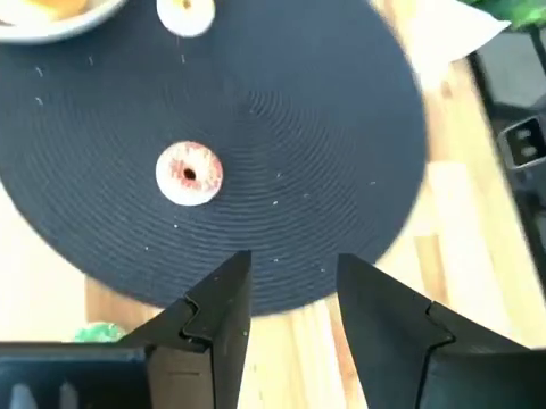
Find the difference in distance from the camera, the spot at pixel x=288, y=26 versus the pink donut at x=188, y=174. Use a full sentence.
Subtracting the depth of the pink donut at x=188, y=174 from that of the spot at pixel x=288, y=26 gives 11.1 cm.

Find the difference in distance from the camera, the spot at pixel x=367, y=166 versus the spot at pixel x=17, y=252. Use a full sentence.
Subtracting the depth of the spot at pixel x=17, y=252 from that of the spot at pixel x=367, y=166 gives 10.5 cm.

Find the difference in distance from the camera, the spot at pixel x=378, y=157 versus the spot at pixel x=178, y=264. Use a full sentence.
Subtracting the depth of the spot at pixel x=178, y=264 from that of the spot at pixel x=378, y=157 gives 8.3 cm.

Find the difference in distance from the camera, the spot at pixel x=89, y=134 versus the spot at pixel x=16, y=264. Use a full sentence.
Subtracting the depth of the spot at pixel x=16, y=264 from that of the spot at pixel x=89, y=134 gives 4.3 cm.

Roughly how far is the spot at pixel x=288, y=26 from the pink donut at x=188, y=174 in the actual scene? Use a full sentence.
Measured point to point, the spot at pixel x=288, y=26 and the pink donut at x=188, y=174 are 21.9 cm apart.

